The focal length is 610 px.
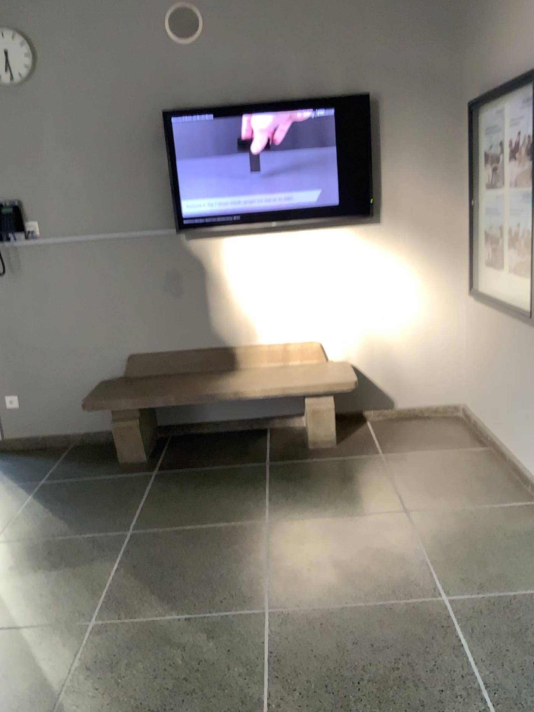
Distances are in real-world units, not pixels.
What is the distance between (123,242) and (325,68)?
5.47 ft

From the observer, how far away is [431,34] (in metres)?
3.67

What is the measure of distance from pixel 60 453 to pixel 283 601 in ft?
7.54

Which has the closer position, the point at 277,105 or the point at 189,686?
the point at 189,686

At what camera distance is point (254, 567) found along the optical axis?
8.72ft

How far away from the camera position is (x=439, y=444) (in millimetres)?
3736

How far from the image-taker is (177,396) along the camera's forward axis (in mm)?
3768

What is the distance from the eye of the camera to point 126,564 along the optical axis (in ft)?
9.05

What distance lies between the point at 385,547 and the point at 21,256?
2949 millimetres

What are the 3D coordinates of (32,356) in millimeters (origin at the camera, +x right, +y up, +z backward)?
(-1607, -3, -4207)

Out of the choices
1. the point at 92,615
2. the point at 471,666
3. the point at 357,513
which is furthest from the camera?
the point at 357,513

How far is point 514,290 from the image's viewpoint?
126 inches

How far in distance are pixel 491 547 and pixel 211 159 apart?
2687 millimetres

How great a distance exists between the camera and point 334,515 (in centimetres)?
302

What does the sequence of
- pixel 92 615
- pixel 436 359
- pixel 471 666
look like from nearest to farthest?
1. pixel 471 666
2. pixel 92 615
3. pixel 436 359

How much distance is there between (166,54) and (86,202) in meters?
1.03

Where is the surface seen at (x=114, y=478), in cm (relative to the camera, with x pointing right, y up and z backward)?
(-91, -74, -369)

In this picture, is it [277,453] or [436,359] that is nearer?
[277,453]

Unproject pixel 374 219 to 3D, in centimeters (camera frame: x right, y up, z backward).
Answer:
(69, 88, -394)

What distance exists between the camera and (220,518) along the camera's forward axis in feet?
10.2

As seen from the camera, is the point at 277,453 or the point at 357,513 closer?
the point at 357,513

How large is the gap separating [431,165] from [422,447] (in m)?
1.77

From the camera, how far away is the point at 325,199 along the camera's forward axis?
3846mm
